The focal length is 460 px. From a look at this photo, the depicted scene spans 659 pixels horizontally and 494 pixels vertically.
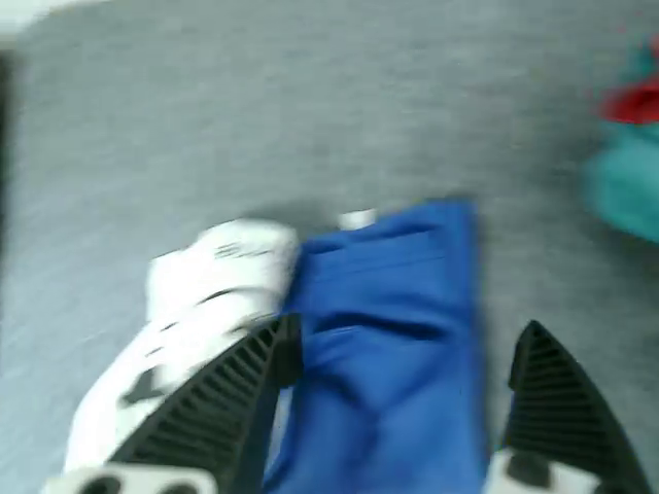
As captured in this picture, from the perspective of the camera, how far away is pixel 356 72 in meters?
0.35

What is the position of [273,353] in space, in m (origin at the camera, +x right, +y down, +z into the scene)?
(-0.013, 0.026, 0.114)

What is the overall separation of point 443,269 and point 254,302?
0.398ft

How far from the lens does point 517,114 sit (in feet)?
1.00

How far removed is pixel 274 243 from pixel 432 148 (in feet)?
0.42

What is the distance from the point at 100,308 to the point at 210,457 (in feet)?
1.15

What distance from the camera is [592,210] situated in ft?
0.93

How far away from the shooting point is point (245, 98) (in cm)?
37.5

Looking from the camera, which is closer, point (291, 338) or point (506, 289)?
point (291, 338)

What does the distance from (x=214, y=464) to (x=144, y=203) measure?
34.6 centimetres

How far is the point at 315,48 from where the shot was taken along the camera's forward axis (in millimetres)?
362

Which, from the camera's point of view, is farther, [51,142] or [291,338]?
[51,142]

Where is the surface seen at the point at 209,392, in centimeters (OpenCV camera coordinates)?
(-2.5, 3.0, 9.8)

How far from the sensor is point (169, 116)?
39.7 centimetres

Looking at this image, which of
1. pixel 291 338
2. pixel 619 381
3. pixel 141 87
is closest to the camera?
pixel 291 338

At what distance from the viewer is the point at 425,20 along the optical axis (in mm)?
336

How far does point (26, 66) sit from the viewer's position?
1.536 feet

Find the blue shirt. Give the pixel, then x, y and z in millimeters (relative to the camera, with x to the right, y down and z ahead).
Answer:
(392, 279), at (42, 20, 300)
